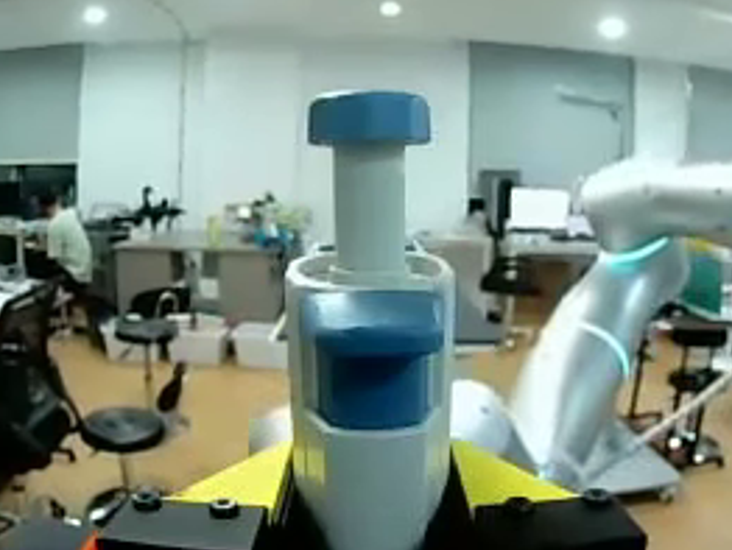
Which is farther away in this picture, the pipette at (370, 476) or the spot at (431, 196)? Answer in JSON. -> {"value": "spot at (431, 196)"}
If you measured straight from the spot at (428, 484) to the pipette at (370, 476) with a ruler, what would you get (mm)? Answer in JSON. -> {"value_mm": 13}
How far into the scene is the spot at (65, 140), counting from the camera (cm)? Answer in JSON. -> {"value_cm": 512.2}
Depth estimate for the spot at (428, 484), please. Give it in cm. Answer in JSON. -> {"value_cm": 11.5}
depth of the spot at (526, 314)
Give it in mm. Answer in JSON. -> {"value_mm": 5053}
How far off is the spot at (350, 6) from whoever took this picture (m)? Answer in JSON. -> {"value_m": 4.180}
